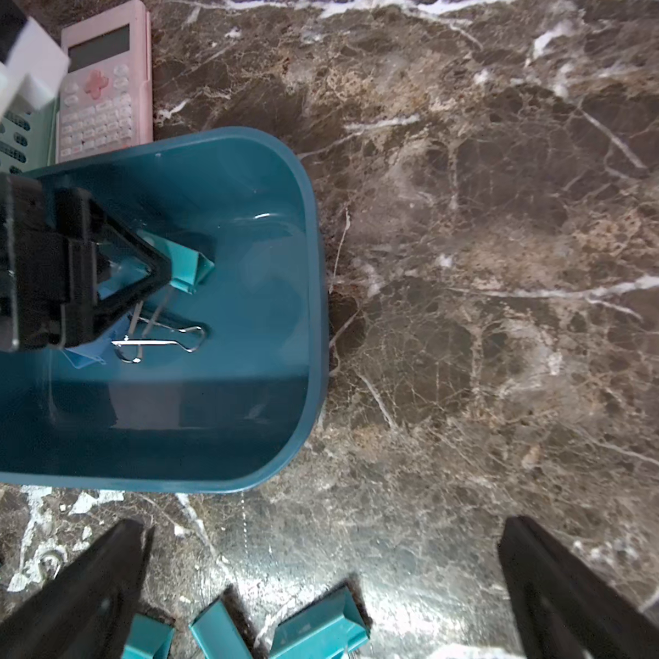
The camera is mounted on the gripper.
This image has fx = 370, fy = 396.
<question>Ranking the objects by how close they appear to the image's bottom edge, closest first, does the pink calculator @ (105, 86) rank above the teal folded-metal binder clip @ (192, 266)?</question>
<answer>No.</answer>
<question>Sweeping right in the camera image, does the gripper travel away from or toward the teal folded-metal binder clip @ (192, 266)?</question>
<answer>Away from.</answer>
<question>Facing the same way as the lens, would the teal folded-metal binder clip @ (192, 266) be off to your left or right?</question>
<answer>Left.</answer>
